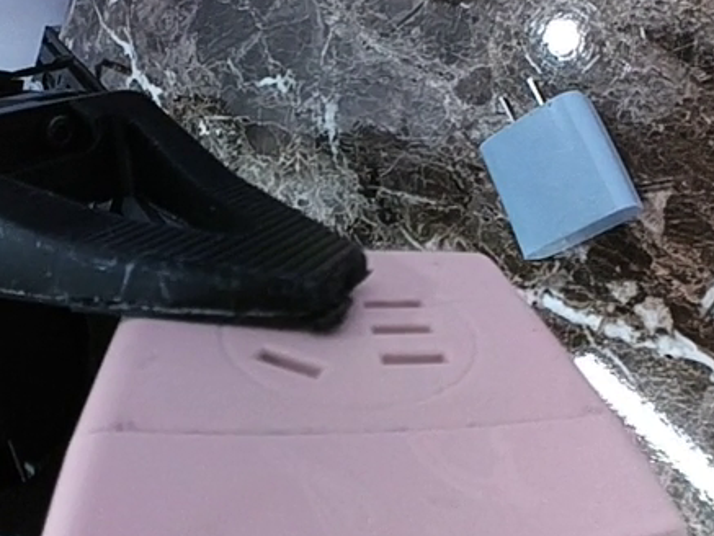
How far is the spot at x=672, y=401 from where the picture was taken? Reply in plain English.
Estimated at 0.168 metres.
Is distance camera to the spot at x=156, y=17 smaller than 0.2 metres?
nope
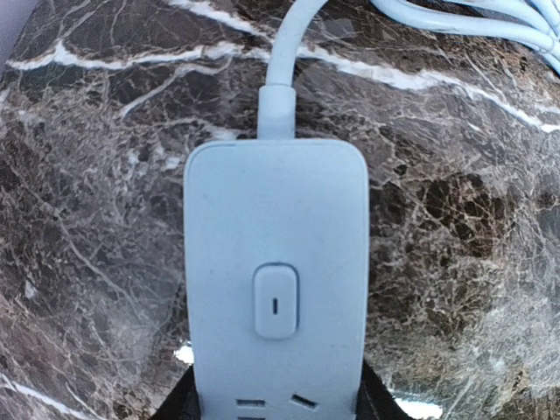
How far is the spot at x=433, y=161 from where the picture was taken? Reply in plain English.
Estimated at 0.096 metres.
Is distance camera to the spot at x=123, y=58 smaller than 0.04 metres?
nope
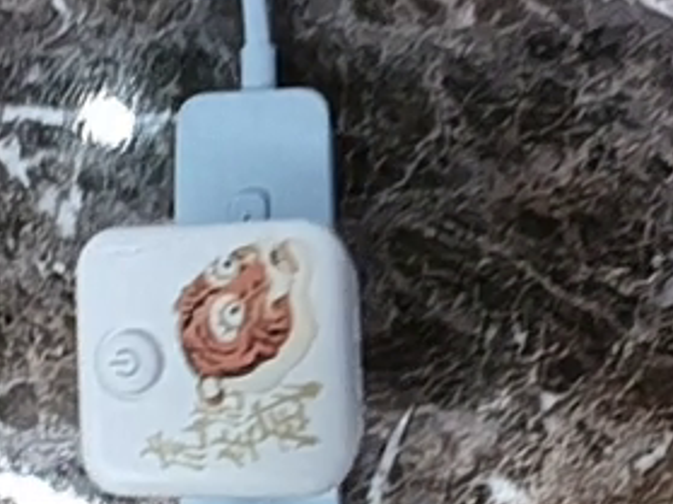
How far is the spot at x=213, y=370 from where the picture was taken? Reply in plain English.
Estimated at 0.162 metres.
Is distance camera to the spot at x=256, y=259 smaller than 0.3 metres?
yep
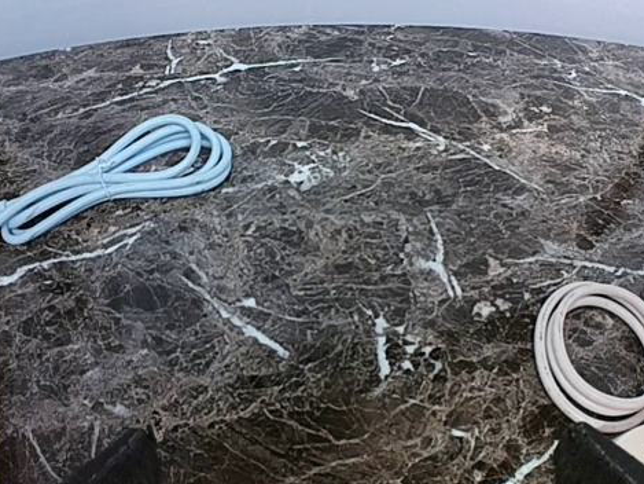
How far is the spot at x=250, y=211 from where the picture was taken? Reply in plain English.
Estimated at 0.322 metres.
Is distance camera to the spot at x=558, y=388 smaller than 0.4 metres?
yep
